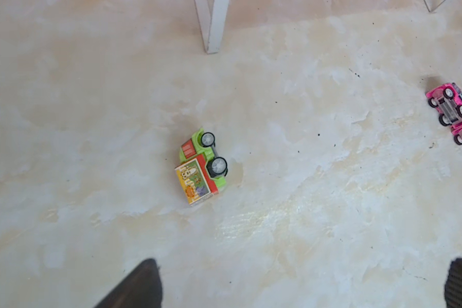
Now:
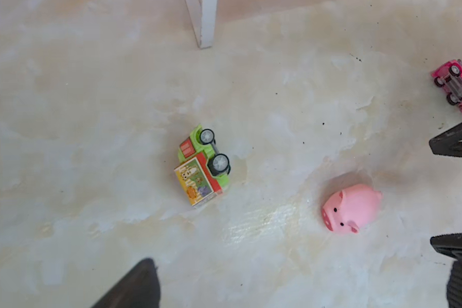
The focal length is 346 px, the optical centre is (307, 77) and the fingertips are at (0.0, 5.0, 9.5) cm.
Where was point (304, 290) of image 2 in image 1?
[289, 292]
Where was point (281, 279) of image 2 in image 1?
[268, 280]
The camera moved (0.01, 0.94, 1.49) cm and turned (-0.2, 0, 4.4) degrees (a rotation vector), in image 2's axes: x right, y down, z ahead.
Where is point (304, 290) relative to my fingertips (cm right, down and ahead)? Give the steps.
Match in image 1: (289, 292)
Lens distortion: small
Without the rotation = (289, 292) rotated by (0.2, 0, -4.4) degrees = (306, 291)
Parallax in x = 306 - 304 = 2 px, too small to triangulate
Estimated depth: about 26.6 cm
Right of the camera: about -0.2 cm
Down from the camera: about 15.4 cm
Offset = (right, down, depth) - fingertips = (-0.2, 15.4, 26.6) - (0.0, 5.0, 9.5) = (-0.2, 10.4, 17.1) cm
Is that point where the fingertips would close? no
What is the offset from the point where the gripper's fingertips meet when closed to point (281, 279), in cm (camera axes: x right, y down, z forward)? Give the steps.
Match in image 1: (268, 280)
Lens distortion: small
Without the rotation = (268, 280) rotated by (0.2, 0, -4.4) degrees = (284, 281)
Parallax in x = 284 - 281 = 3 px, too small to triangulate
Estimated depth: about 26.5 cm
Right of the camera: about -1.9 cm
Down from the camera: about 14.5 cm
Offset = (right, down, depth) - fingertips = (-1.9, 14.5, 26.5) - (0.0, 5.0, 9.5) = (-1.9, 9.5, 17.0) cm
Is that point where the fingertips would close? no
